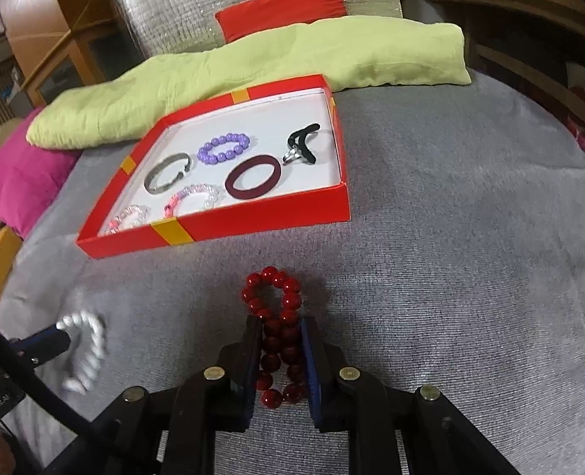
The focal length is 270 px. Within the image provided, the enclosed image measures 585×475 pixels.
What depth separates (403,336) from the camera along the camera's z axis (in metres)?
0.116

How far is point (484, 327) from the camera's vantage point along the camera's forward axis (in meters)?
0.106

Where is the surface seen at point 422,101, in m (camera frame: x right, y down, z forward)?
(0.172, -0.181, 0.285)

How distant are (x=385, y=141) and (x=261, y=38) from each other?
316 millimetres

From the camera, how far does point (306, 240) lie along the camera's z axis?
0.170 meters

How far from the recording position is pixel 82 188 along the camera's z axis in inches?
14.27

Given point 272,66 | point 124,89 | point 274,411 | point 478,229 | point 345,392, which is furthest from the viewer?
point 124,89

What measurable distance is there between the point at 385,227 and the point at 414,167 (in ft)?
0.243

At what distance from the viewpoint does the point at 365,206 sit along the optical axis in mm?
179

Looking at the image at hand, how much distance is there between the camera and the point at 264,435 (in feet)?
0.324

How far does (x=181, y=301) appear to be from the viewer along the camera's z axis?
160 mm

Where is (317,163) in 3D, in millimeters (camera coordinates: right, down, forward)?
(21, -61, 214)

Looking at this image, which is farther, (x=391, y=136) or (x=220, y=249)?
(x=391, y=136)

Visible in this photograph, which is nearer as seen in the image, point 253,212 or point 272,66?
point 253,212

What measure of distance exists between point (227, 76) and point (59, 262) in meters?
0.357

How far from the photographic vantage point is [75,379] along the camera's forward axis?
0.428 ft

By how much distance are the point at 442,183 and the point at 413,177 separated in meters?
0.024

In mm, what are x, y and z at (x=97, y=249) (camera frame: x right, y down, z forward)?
(-189, 9, 207)

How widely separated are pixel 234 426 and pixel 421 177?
203 mm

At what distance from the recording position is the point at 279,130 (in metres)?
0.272

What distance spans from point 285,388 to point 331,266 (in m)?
0.074

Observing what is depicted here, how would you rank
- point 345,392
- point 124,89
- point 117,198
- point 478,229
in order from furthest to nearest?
point 124,89, point 117,198, point 478,229, point 345,392

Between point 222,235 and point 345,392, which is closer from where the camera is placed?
point 345,392
